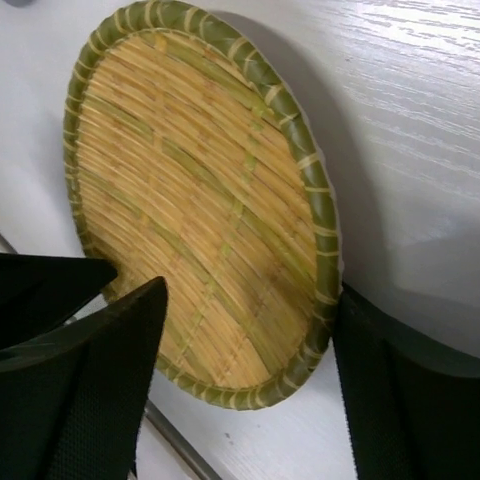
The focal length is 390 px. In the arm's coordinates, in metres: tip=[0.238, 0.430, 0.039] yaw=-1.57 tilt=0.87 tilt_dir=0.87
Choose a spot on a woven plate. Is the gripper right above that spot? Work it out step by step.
Woven plate: pixel (198, 184)
Spot straight below the gripper: (260, 280)
Gap right in the image ≈ -0.035 m
Gap up in the image ≈ 0.033 m
Image right, in the arm's axes = (cos(yaw), sin(yaw)) = (cos(-1.57), sin(-1.57)) = (0.001, -1.000)
Image up, in the arm's axes = (-sin(yaw), cos(yaw)) = (1.000, 0.001)
Move = gap right * image right + gap up * image up = -0.035 * (0.001, -1.000) + 0.033 * (1.000, 0.001) = (0.033, 0.035) m
New position = tip + move = (0.238, 0.430) + (0.033, 0.035) = (0.271, 0.465) m
Length of the move = sqrt(0.033^2 + 0.035^2) = 0.048 m
Lined up (within 0.02 m)? 0.048 >= 0.02, so no
